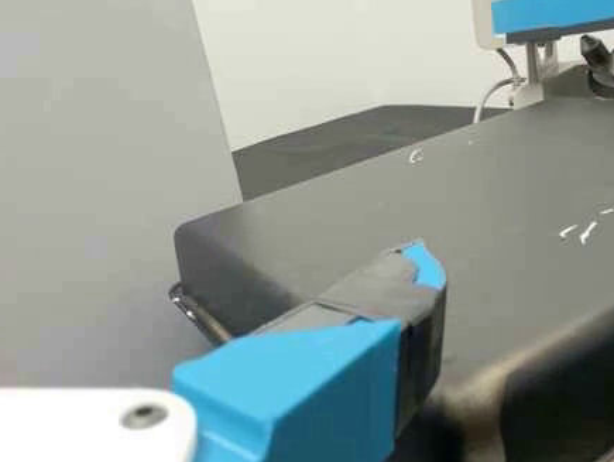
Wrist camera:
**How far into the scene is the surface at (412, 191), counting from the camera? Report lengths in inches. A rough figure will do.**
14 inches

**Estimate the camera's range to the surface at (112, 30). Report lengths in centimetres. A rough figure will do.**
36 centimetres

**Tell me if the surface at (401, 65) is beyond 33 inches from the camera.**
yes

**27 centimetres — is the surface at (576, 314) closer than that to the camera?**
yes

